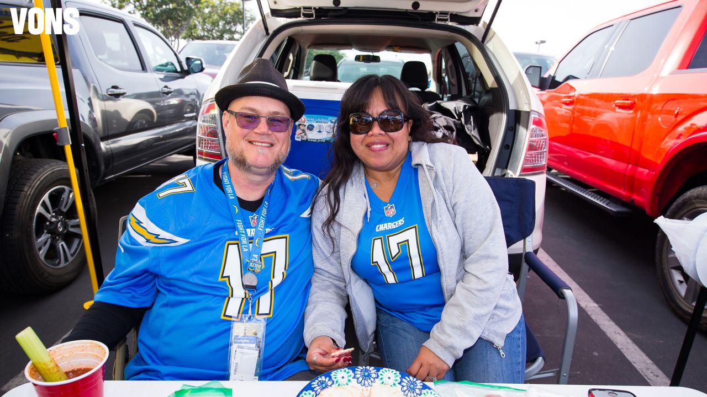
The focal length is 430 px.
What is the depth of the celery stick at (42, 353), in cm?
77.8
